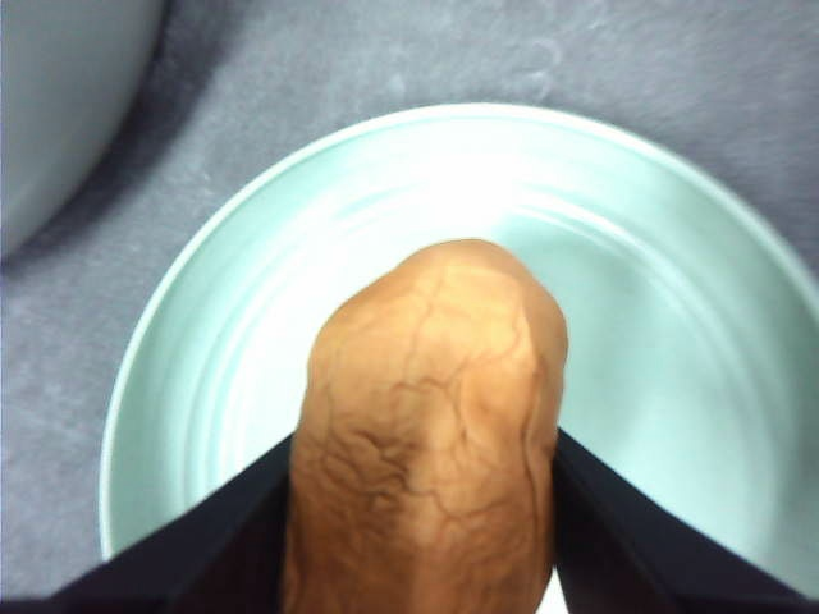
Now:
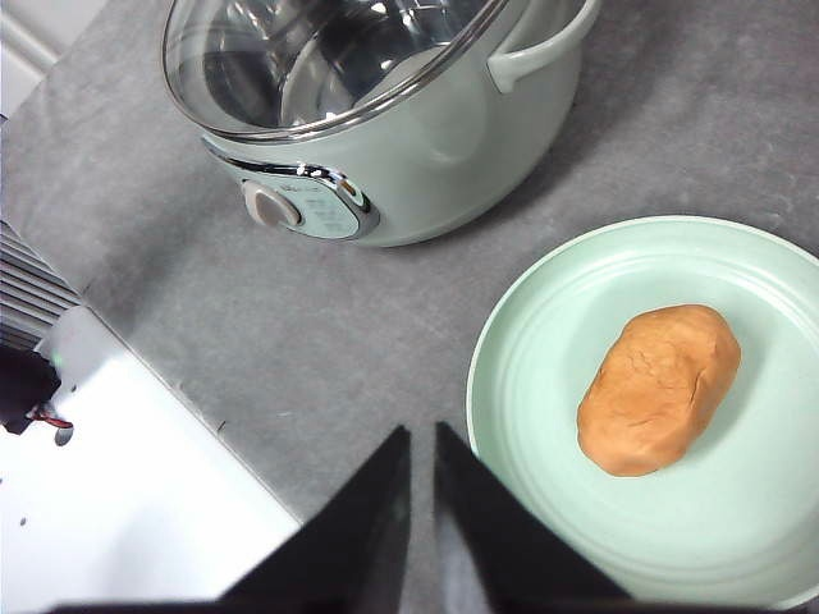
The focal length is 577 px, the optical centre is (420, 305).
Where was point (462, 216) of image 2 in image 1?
[25, 217]
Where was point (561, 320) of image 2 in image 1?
[256, 354]
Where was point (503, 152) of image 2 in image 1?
[24, 77]
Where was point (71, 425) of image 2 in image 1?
out of view
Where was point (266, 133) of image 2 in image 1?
out of view
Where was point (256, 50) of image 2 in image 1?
out of view
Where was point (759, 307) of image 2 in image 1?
[554, 241]
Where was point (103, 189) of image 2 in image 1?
out of view
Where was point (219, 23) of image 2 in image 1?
out of view
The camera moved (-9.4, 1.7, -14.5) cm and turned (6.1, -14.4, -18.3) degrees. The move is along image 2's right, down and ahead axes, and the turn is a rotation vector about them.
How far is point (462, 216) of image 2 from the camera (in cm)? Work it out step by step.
Match in image 1: (25, 217)
Lens distortion: small
With the camera's turn undone = (25, 217) rotated by (-6.1, 14.4, 18.3) degrees = (243, 203)
Disparity in x = 243 - 462 = -219 px
Pixels from centre = 243 - 420 = -177 px
Depth = (focal length * move right - pixels from centre * move ahead) / disparity = (577 * (-9.4) - (-177) * (-14.5)) / (-219) = (-5423.8 - 2566.5) / (-219) = -7990.3 / (-219) = 36.5 cm
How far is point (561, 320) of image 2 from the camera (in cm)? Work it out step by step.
Match in image 1: (256, 354)
Lens distortion: small
With the camera's turn undone = (256, 354) rotated by (-6.1, 14.4, 18.3) degrees = (386, 383)
Disparity in x = 386 - 561 = -175 px
Pixels from centre = 386 - 420 = -34 px
Depth = (focal length * move right - pixels from centre * move ahead) / disparity = (577 * (-9.4) - (-34) * (-14.5)) / (-175) = (-5423.8 - 493) / (-175) = -5916.8 / (-175) = 33.8 cm
